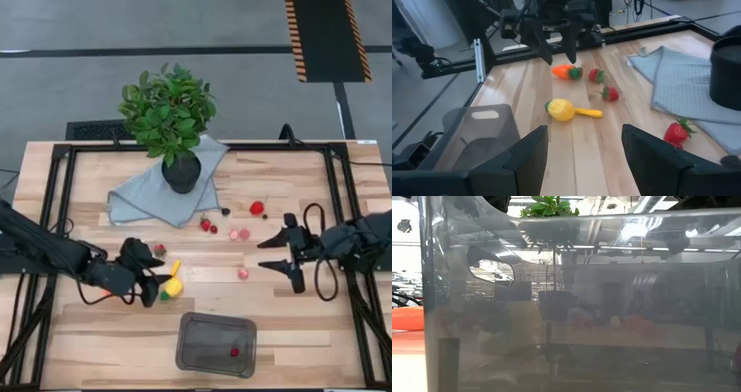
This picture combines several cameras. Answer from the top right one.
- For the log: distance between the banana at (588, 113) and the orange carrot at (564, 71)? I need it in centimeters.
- 17.1 cm
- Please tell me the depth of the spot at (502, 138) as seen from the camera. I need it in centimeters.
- 37.9 cm
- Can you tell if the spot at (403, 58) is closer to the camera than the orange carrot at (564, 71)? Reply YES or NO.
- NO
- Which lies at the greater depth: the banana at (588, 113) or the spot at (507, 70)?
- The spot at (507, 70)
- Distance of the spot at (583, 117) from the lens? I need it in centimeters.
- 39.0 cm
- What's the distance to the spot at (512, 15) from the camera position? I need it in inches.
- 11.9 in
